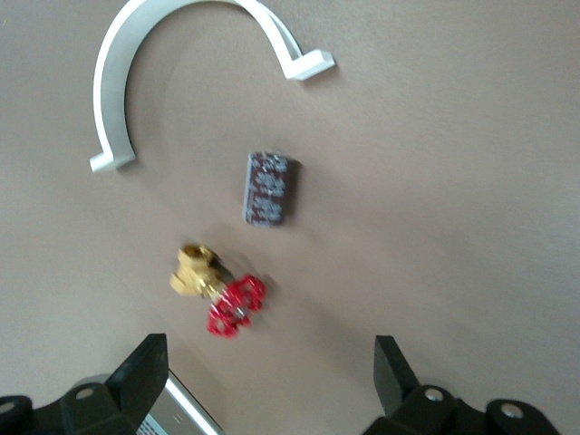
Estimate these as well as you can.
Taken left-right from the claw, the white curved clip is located 4.8 inches to the left.
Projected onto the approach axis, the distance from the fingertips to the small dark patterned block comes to 2.8 inches.
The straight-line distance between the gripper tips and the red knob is 3.3 inches.
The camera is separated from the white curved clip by 10.4 inches.
